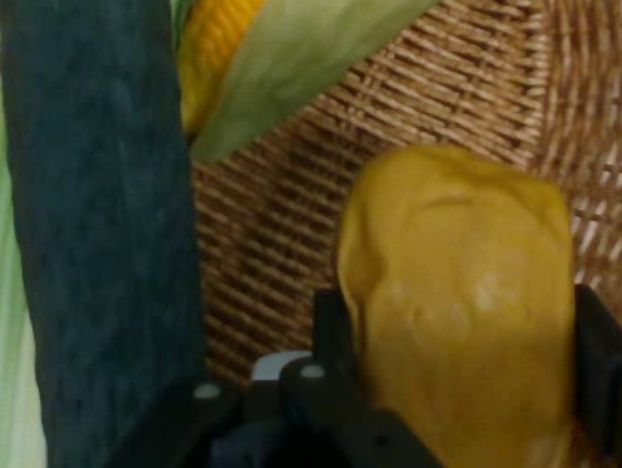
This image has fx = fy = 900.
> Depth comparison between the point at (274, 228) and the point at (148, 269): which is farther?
point at (274, 228)
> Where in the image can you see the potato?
(457, 307)
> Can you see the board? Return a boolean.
false
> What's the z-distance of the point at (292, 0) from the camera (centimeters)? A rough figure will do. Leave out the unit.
22
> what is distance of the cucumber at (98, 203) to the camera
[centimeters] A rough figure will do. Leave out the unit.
19
